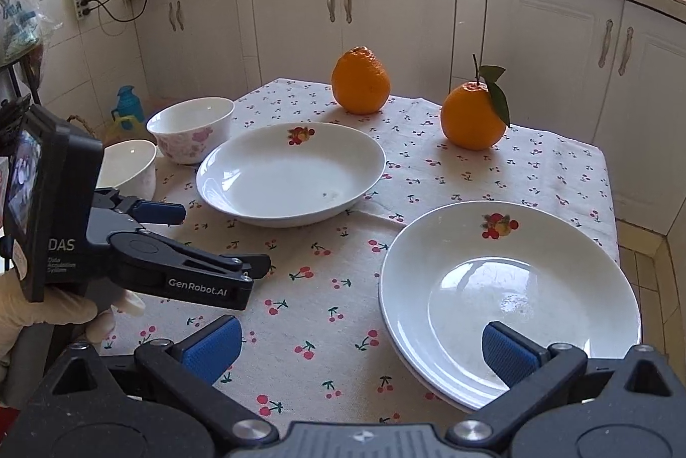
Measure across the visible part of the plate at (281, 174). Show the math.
True size: about 17.7 cm
Edge pixels: (196, 183), (384, 167)
Size in pixels = sqrt((384 - 196)^2 + (183 - 167)^2) = 189 px
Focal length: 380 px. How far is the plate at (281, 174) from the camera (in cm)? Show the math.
Depth = focal length * true size / size in pixels = 380 * 17.7 / 189 = 35.6 cm
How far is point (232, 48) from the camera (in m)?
1.31
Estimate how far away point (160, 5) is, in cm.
129.9
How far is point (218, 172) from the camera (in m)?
0.36
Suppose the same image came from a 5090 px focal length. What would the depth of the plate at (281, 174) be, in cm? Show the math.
Depth = focal length * true size / size in pixels = 5090 * 17.7 / 189 = 476.7 cm
